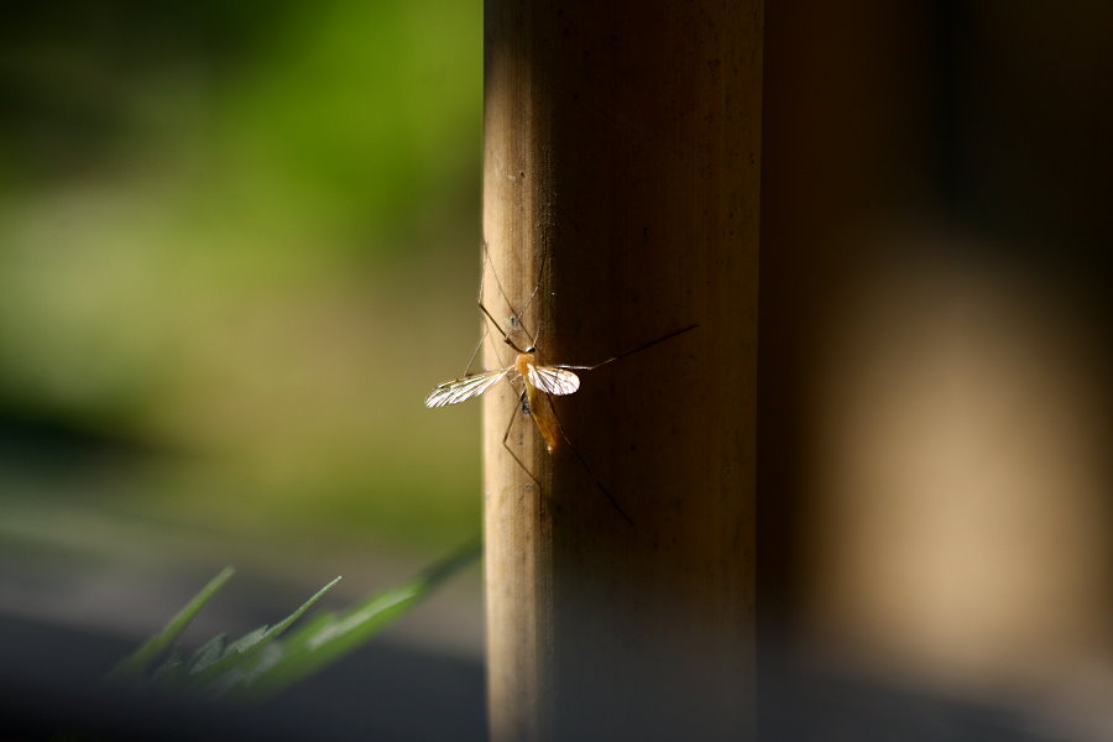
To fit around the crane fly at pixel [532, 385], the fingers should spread 3 centimeters.
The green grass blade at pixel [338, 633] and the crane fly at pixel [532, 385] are 4 centimeters apart.
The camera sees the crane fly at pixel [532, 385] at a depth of 18 centimeters.
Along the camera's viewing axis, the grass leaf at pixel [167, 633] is 17 centimeters out.
